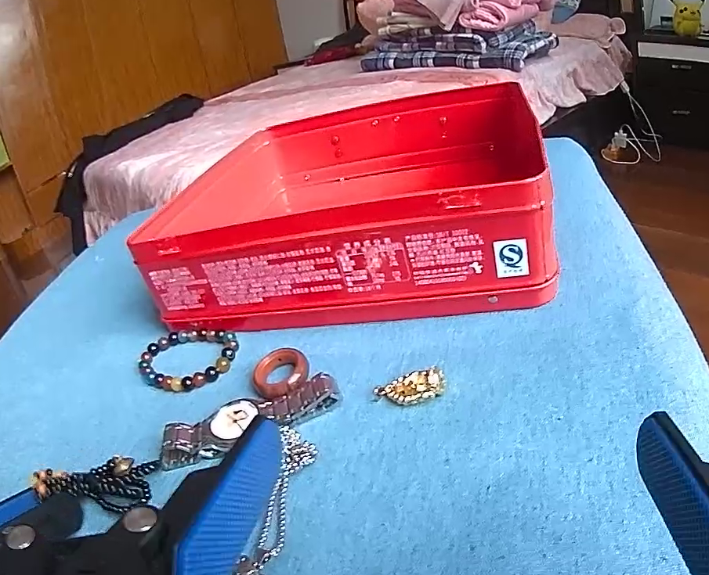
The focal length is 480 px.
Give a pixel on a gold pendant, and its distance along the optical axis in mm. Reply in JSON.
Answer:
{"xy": [410, 384], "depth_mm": 199}

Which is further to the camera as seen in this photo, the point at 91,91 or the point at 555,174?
the point at 91,91

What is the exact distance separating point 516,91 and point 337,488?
1.078 feet

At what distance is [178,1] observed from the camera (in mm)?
2881

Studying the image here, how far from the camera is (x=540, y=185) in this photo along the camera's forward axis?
0.192 metres

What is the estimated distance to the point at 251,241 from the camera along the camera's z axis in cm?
24.1

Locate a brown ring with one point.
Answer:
[280, 369]

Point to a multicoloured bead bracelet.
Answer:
(189, 358)

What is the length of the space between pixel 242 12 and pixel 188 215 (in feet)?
12.088

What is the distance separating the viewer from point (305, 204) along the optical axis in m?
0.430

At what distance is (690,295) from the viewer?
88.4 cm

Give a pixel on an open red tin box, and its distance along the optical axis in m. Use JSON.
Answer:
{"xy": [365, 229], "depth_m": 0.221}

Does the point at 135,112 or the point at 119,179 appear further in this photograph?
the point at 135,112

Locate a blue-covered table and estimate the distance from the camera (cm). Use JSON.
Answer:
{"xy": [459, 494], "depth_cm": 15.4}

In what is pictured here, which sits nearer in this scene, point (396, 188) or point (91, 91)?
point (396, 188)

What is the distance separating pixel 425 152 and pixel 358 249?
0.226m

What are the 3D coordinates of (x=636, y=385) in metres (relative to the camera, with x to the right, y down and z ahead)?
(0.110, 0.040, 0.165)

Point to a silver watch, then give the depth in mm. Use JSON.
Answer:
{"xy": [217, 429], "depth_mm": 205}

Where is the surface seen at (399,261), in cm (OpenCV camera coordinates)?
(2.1, -1.2, 22.7)

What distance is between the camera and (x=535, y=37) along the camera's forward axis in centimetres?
124.2

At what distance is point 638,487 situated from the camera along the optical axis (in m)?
0.129

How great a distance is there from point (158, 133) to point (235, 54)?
2.068 m

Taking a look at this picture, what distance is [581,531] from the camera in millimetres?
126
